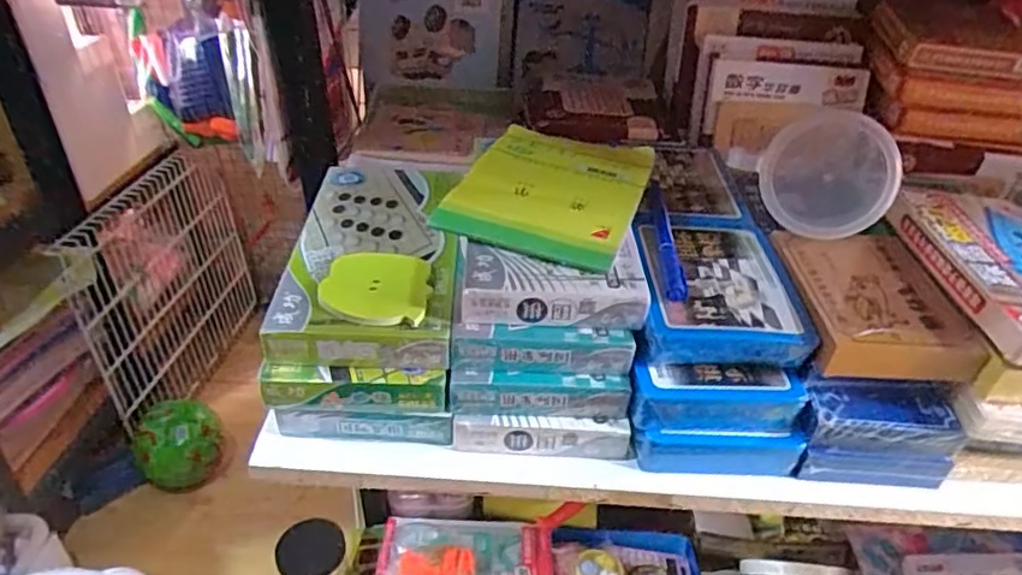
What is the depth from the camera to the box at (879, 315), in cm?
45.6
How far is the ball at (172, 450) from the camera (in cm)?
110.4
